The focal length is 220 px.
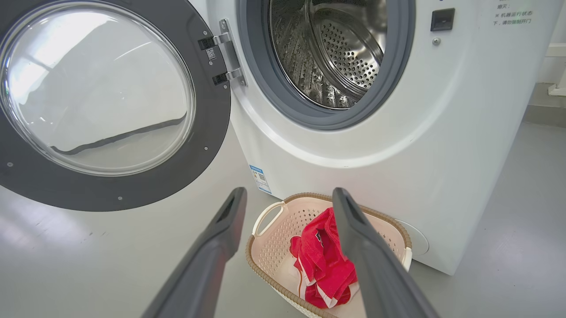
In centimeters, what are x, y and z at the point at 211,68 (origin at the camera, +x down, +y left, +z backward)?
(-24.4, 16.0, -48.7)

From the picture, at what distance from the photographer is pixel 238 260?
0.625m

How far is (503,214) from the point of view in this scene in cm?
55.5

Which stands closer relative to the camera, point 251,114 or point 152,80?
point 152,80

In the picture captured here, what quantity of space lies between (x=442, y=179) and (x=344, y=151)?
0.599 ft

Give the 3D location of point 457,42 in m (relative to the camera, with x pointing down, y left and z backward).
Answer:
(-0.158, -0.206, -0.244)

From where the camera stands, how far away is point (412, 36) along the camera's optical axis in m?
0.275

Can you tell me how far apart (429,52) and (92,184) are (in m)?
0.616

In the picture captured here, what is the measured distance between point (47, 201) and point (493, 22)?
0.713 m

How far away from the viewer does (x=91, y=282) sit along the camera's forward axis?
26.94 inches

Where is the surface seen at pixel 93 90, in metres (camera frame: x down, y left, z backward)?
(-0.159, 0.346, -0.387)

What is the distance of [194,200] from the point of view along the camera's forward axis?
3.028 ft

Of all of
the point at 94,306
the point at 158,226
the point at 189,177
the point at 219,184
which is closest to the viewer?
the point at 189,177

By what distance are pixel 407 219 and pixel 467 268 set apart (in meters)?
0.209

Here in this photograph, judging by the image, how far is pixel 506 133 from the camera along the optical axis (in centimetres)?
25.2

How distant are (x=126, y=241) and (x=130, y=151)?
0.537m

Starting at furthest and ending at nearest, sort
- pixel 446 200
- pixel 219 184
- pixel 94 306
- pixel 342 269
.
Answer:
pixel 219 184
pixel 94 306
pixel 342 269
pixel 446 200

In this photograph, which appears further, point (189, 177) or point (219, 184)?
point (219, 184)

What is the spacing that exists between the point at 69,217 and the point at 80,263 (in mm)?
449

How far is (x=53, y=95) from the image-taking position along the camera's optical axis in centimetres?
35.5

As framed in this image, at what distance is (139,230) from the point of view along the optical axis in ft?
2.783

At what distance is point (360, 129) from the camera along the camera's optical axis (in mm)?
407
